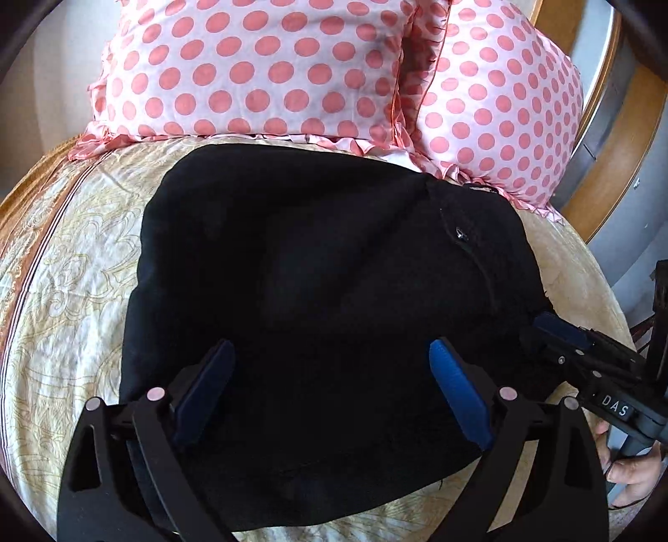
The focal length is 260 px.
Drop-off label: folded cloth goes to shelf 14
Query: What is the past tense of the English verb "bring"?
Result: The past tense of "bring" is "brought".
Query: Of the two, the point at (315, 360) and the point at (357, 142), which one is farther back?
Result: The point at (357, 142).
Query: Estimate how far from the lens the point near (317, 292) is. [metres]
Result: 0.133 metres.
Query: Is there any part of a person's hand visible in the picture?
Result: Yes, at the right edge.
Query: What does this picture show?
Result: Black gripper jaws with blue pads are reaching toward a dark piece of fabric laid out on a patterned cover, with dotted pillows behind it.
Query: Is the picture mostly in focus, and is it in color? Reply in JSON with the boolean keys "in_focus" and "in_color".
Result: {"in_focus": true, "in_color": true}
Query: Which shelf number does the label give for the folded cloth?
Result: The label gives shelf 14.
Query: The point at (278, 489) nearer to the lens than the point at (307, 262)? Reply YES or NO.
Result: YES.
